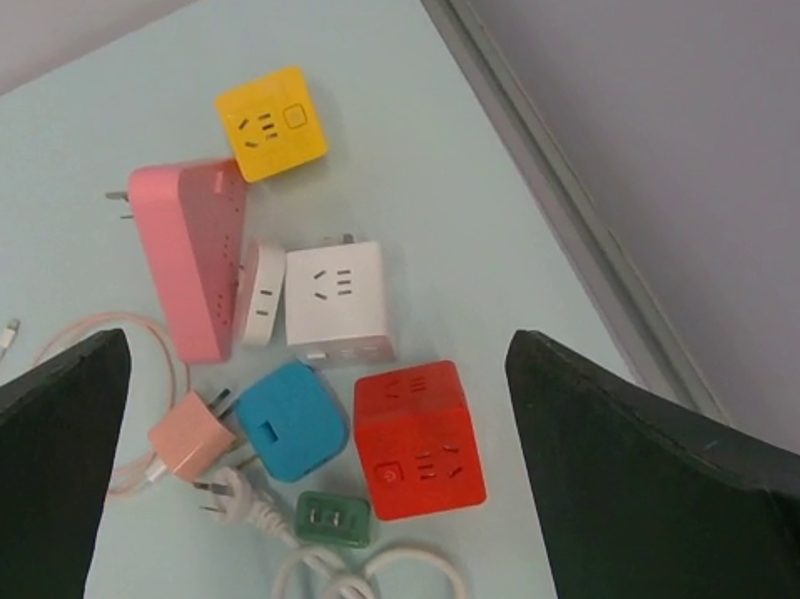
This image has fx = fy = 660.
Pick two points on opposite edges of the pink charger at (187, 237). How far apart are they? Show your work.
Real size ≈ 12.6 cm
Edge pixels: (187, 164), (187, 362)
Size in pixels = 362 - 164 = 198 px
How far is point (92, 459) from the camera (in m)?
0.13
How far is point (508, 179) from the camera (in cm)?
44.3
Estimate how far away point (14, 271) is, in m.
0.52
